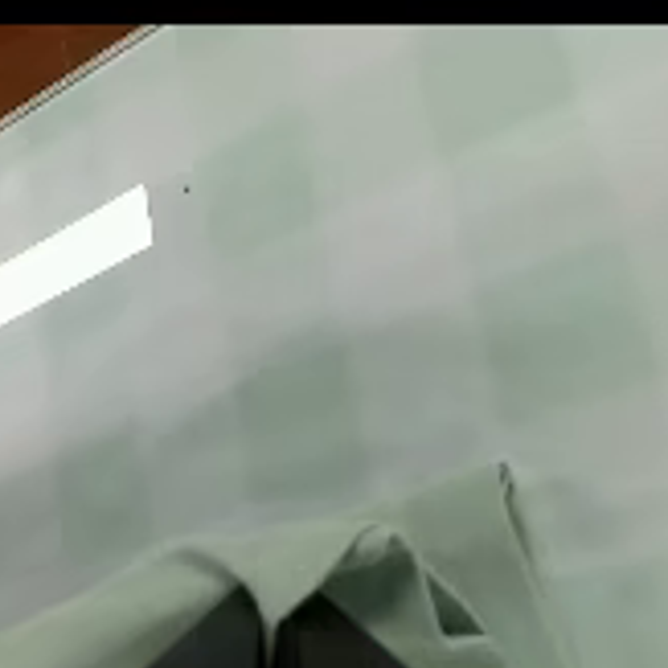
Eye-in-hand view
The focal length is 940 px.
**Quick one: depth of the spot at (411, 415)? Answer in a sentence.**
The spot at (411, 415) lies at roughly 24.7 centimeters from the camera.

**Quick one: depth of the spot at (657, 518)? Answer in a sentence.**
The spot at (657, 518) lies at roughly 21.2 centimeters from the camera.

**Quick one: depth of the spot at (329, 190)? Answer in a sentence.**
The spot at (329, 190) lies at roughly 27.8 centimeters from the camera.

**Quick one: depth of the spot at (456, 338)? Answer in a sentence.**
The spot at (456, 338) lies at roughly 24.7 centimeters from the camera.

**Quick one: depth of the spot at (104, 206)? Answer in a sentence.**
The spot at (104, 206) lies at roughly 32.1 centimeters from the camera.

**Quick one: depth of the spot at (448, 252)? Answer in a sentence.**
The spot at (448, 252) lies at roughly 25.4 centimeters from the camera.

